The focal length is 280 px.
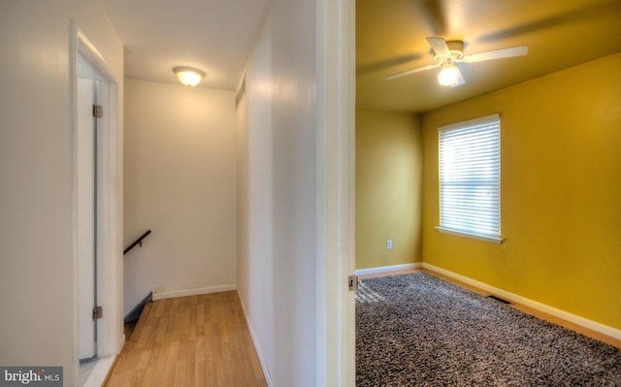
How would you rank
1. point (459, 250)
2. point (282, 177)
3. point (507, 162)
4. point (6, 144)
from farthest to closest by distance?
point (459, 250), point (507, 162), point (282, 177), point (6, 144)

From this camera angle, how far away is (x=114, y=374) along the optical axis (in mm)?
1983

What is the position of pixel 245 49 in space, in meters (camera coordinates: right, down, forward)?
(-0.58, -1.26, 2.47)

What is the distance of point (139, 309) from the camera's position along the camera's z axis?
313cm

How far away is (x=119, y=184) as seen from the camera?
2.28 metres

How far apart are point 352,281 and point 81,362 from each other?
2295 mm

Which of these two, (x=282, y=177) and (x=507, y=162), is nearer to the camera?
(x=282, y=177)

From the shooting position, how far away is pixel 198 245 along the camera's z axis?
3.46m

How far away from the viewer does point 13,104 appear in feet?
3.07

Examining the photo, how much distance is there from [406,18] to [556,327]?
10.0 feet

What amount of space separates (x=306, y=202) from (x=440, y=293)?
9.94ft

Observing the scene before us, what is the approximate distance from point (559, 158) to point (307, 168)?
10.2ft

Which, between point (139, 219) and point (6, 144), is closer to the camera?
point (6, 144)

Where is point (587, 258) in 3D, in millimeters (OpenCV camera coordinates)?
(2647, 621, 2684)

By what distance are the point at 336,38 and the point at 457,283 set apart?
3921mm

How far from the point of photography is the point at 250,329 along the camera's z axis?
252 cm

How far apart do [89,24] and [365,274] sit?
4.02 m

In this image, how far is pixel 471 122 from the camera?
12.3 ft

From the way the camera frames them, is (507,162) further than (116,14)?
Yes

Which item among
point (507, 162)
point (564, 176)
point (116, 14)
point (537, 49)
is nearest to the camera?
point (116, 14)

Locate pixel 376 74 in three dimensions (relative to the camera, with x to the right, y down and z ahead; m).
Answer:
(0.69, -1.25, 2.94)

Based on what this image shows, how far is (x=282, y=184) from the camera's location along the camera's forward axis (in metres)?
1.55

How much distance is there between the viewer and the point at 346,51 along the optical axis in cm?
101
